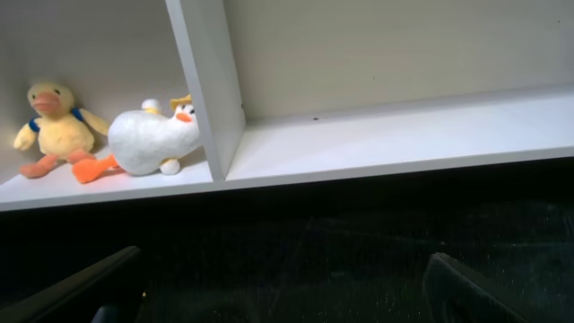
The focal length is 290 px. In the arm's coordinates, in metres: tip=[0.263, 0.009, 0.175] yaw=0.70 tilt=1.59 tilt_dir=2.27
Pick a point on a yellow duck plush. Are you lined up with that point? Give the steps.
Yellow duck plush: at (53, 126)
Spot straight below the gripper: below the picture
Offset right in the picture: about -0.327 m
Offset up in the picture: about 0.294 m
Picture right, in the arm's axes = (cos(yaw), sin(yaw)) = (cos(0.70), sin(0.70)) = (0.765, 0.644)
Picture up, in the arm's axes = (-sin(yaw), cos(yaw)) = (-0.644, 0.765)
Move = offset right * picture right + offset up * picture up = -0.327 * (0.765, 0.644) + 0.294 * (-0.644, 0.765) = (-0.439, 0.014) m
New position = tip + move = (0.263, 0.009) + (-0.439, 0.014) = (-0.176, 0.023) m
Distance to move = sqrt((-0.439)^2 + 0.014^2) = 0.439 m
Lined up (within 0.02 m)? 0.439 >= 0.02, so no
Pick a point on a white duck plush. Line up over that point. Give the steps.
White duck plush: at (153, 141)
Spot straight below the gripper: below the picture
Offset right in the picture: about -0.159 m
Offset up in the picture: about 0.227 m
Picture right, in the arm's axes = (cos(yaw), sin(yaw)) = (cos(0.70), sin(0.70)) = (0.765, 0.644)
Picture up, in the arm's axes = (-sin(yaw), cos(yaw)) = (-0.644, 0.765)
Move = offset right * picture right + offset up * picture up = -0.159 * (0.765, 0.644) + 0.227 * (-0.644, 0.765) = (-0.268, 0.071) m
New position = tip + move = (0.263, 0.009) + (-0.268, 0.071) = (-0.005, 0.080) m
Distance to move = sqrt((-0.268)^2 + 0.071^2) = 0.277 m
Already lined up (within 0.02 m)? 0.277 >= 0.02, so no
